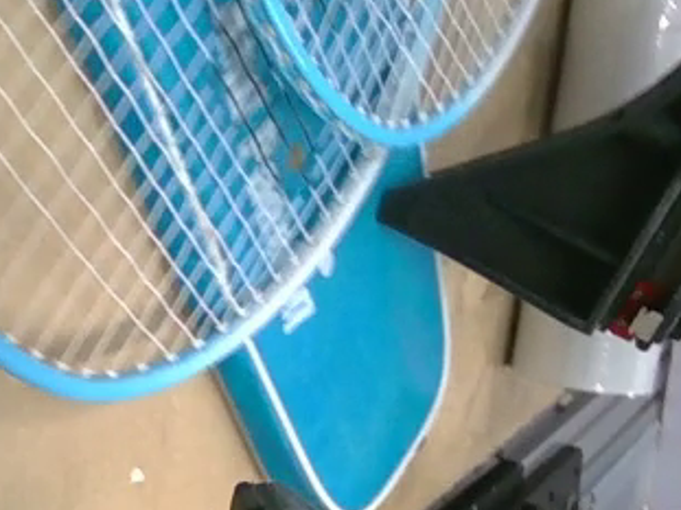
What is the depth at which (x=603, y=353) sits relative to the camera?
0.464 m

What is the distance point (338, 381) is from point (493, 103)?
168 mm

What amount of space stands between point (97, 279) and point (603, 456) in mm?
506

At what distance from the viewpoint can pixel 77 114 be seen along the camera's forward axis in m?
0.228

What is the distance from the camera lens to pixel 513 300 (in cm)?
50.2

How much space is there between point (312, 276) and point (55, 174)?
0.354 feet

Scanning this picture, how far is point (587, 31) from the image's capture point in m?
0.472

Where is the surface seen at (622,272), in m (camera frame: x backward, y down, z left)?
(-0.311, 0.006, -0.082)

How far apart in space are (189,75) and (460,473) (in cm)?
29.3

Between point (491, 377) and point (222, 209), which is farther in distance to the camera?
point (491, 377)

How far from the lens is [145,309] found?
0.259m

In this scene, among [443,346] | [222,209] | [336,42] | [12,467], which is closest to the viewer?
[12,467]

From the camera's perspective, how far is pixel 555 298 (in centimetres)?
32.8

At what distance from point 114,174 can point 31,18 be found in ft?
0.157

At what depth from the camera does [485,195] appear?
1.081 feet

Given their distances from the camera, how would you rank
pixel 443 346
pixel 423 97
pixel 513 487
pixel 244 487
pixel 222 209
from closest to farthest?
pixel 244 487 < pixel 222 209 < pixel 423 97 < pixel 443 346 < pixel 513 487

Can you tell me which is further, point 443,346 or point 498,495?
point 498,495

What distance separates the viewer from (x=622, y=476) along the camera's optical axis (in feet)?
2.330

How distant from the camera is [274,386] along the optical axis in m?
0.299

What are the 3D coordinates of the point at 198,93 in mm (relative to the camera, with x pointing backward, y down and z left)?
(-254, -43, 39)

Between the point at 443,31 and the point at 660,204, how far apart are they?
0.099 m

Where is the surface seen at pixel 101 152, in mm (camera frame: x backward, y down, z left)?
(-237, -27, 61)

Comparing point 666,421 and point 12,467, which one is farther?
point 666,421
